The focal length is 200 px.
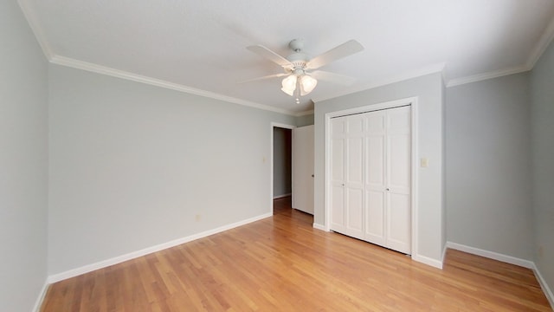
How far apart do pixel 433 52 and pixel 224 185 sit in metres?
3.42

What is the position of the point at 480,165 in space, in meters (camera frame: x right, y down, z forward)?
(2.78, 0.14, 2.68)

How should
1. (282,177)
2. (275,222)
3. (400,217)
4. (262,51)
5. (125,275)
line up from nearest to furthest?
(262,51)
(125,275)
(400,217)
(275,222)
(282,177)

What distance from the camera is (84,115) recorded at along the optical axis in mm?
2295

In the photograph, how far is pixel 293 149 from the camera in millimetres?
4805

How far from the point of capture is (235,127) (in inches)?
147

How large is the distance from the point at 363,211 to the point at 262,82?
2503mm

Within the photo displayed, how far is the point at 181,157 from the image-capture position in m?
3.05

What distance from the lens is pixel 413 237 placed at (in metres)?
2.56

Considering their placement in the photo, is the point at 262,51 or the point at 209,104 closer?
the point at 262,51

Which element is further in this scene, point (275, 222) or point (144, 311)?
point (275, 222)

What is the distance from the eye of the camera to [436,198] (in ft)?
7.89

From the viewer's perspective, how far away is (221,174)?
3.53 m

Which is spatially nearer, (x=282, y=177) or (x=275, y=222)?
(x=275, y=222)

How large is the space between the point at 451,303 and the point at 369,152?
1863 millimetres

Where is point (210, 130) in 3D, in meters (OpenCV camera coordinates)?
(-1.14, -0.44, 3.39)

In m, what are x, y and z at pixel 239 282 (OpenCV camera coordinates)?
(-0.41, 1.36, 2.12)

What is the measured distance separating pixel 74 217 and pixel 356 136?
12.5 feet

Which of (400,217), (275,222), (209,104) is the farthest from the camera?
(275,222)

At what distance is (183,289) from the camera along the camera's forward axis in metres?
2.01

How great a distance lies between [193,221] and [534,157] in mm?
4548

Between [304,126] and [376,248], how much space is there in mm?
2772

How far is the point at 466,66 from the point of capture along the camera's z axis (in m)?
2.39
